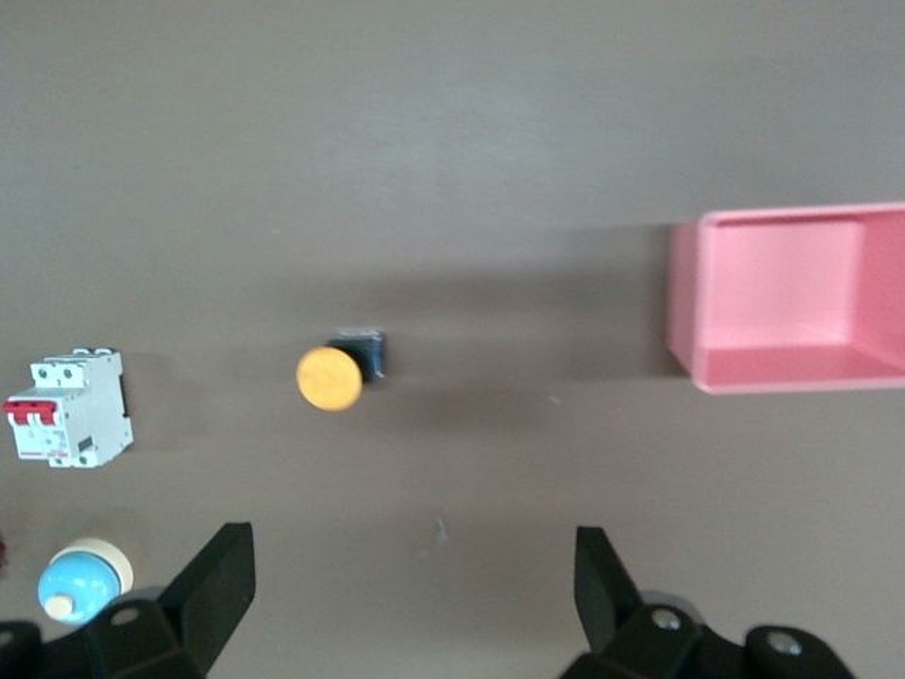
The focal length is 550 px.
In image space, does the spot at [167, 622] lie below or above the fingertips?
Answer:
below
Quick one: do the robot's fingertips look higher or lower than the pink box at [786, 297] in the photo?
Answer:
lower
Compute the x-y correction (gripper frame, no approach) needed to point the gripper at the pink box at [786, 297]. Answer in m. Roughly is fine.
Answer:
0.25 m right / 0.06 m up
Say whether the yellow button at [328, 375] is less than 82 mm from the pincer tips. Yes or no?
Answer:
no
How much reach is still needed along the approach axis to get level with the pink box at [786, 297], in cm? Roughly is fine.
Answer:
23 cm
